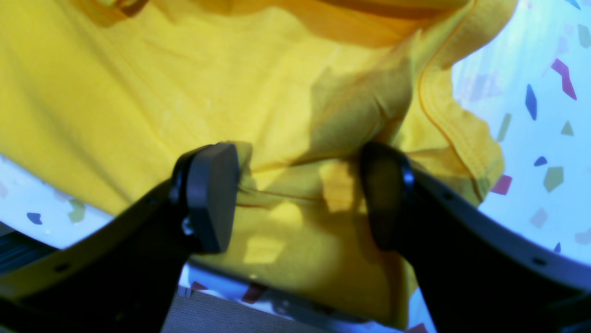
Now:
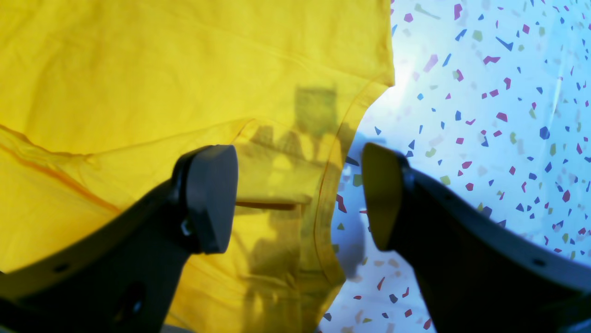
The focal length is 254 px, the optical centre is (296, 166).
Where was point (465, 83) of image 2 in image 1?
out of view
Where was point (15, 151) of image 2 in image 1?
out of view
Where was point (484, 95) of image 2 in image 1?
out of view
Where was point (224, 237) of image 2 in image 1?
on the gripper
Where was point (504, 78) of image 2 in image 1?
out of view
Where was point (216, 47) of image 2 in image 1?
out of view
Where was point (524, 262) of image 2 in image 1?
on the gripper
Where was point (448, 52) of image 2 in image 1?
out of view
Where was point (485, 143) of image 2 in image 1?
out of view
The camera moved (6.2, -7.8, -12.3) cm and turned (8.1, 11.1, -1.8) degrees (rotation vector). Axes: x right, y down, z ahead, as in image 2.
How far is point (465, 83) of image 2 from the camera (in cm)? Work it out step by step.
In image 1: out of view, so can't triangulate
Estimated depth ≈ 25.9 cm
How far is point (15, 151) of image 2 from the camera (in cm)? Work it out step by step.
In image 1: out of view, so can't triangulate
Estimated depth ≈ 19.9 cm
